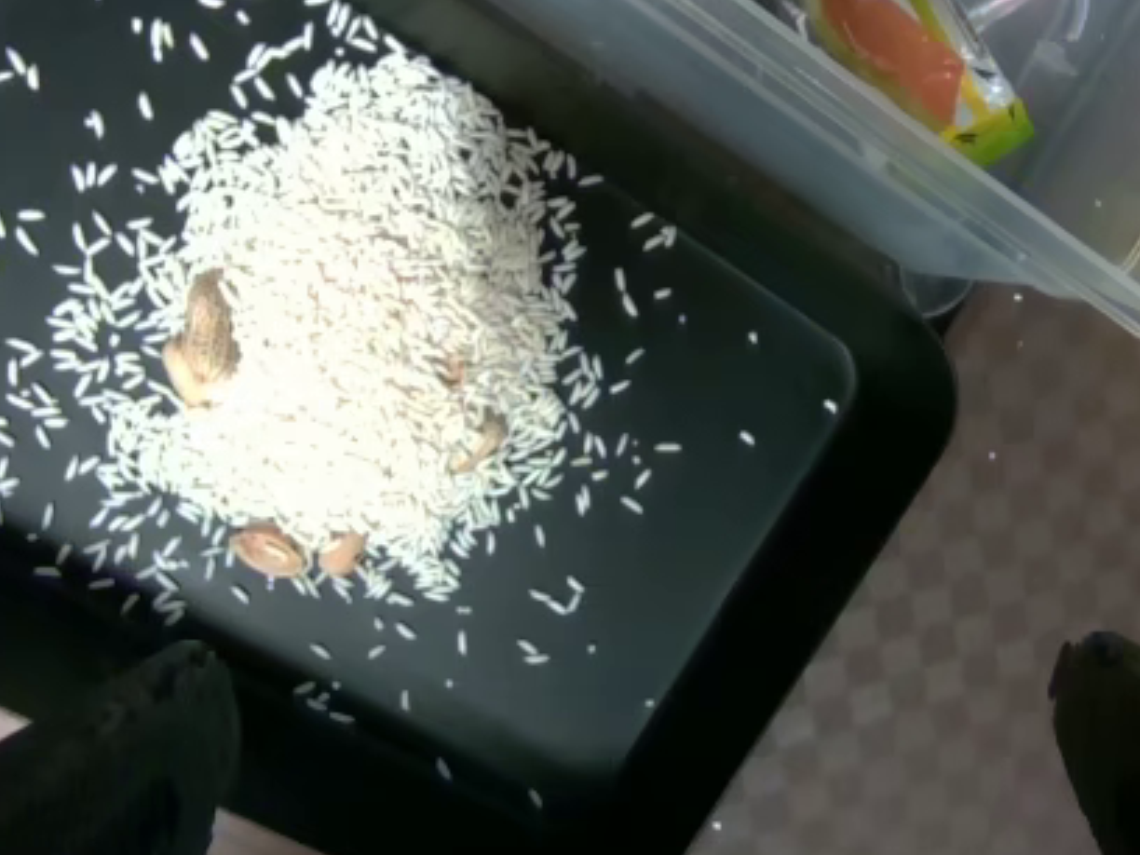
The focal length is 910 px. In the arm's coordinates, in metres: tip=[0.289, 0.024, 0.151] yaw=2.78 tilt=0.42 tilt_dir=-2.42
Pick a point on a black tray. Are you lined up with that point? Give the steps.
Black tray: at (616, 727)
Where the gripper would land: (515, 441)
Error right in the picture ≈ 0.028 m
Error up in the picture ≈ -0.087 m
Picture right, in the arm's axes = (cos(yaw), sin(yaw)) = (cos(2.78), sin(2.78)) = (-0.935, 0.354)
Picture up, in the arm's axes = (-sin(yaw), cos(yaw)) = (-0.354, -0.935)
Move = error right * picture right + error up * picture up = 0.028 * (-0.935, 0.354) + (-0.087) * (-0.354, -0.935) = (0.005, 0.091) m
Target = tip + move = (0.289, 0.024) + (0.005, 0.091) = (0.294, 0.115) m
Distance to move = sqrt(0.005^2 + 0.091^2) = 0.091 m
Lined up (within 0.02 m)? 0.091 >= 0.02, so no
